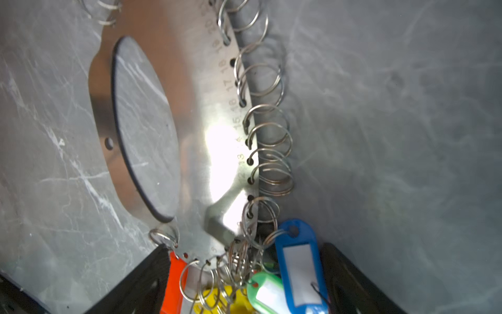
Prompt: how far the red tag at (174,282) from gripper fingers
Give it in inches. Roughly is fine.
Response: 2 inches.

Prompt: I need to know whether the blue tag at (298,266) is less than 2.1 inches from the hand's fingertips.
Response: Yes.

